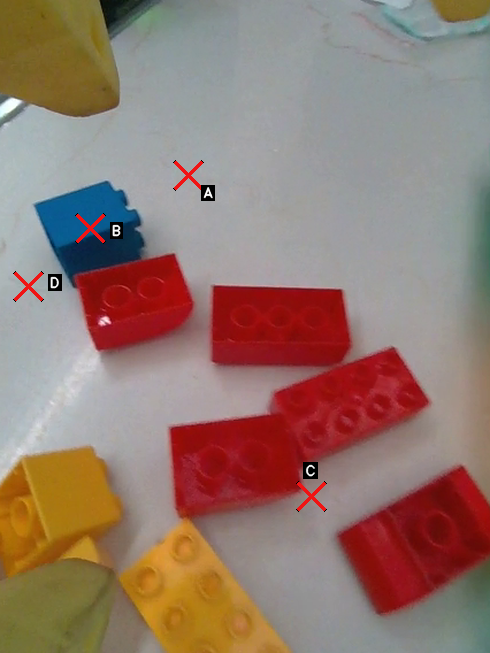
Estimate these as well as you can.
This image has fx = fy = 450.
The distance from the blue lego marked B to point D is 4.9 cm.
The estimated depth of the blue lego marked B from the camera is 21.6 cm.
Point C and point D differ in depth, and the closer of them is point C.
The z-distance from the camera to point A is 28.6 cm.
